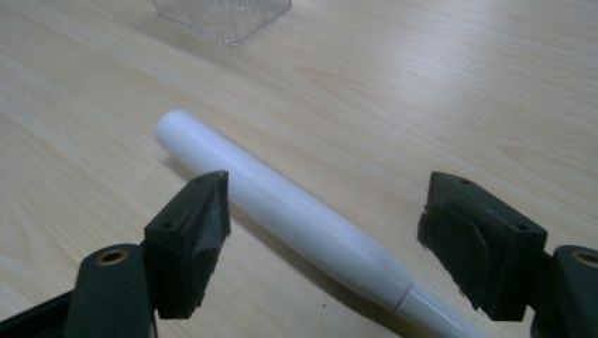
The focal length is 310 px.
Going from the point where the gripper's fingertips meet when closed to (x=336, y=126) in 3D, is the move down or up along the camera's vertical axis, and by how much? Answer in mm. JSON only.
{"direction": "up", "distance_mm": 33}

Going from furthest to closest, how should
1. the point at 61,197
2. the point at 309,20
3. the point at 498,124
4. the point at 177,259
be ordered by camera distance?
the point at 309,20 > the point at 498,124 > the point at 61,197 > the point at 177,259

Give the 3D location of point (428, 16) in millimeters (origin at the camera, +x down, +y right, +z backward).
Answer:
(-133, 113, -265)

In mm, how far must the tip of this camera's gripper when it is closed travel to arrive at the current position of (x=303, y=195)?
33

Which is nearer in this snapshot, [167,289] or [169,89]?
[167,289]

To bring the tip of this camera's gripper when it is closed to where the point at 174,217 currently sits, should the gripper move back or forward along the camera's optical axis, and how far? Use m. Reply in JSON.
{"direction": "back", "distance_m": 0.043}

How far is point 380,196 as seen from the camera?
0.164 m

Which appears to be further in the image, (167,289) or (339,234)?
(339,234)

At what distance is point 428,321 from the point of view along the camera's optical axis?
0.391 feet

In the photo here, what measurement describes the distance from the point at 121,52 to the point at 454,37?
10.57 inches

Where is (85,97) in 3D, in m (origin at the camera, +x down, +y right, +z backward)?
(-0.050, -0.151, -0.215)

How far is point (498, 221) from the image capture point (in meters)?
0.068

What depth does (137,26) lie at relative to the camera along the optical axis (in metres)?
0.268

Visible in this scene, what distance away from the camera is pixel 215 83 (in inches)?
8.65

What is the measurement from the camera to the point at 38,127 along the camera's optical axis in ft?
0.655

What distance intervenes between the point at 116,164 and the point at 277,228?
0.111m

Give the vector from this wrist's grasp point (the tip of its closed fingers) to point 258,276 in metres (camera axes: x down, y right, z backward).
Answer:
(0.043, -0.027, -0.028)

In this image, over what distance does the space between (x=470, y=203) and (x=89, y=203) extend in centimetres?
18.1

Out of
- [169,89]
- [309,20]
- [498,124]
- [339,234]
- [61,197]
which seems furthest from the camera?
[309,20]

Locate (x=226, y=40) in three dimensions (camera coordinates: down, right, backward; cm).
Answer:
(-10.3, -5.8, -24.5)

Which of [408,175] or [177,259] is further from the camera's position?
[408,175]

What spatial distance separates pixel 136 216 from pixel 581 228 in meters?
0.226

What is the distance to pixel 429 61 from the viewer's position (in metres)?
0.228

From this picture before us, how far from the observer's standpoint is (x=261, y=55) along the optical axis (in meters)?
0.237

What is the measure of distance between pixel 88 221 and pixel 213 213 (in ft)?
0.384

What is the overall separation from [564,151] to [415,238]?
0.112 metres

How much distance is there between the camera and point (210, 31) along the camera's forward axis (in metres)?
0.247
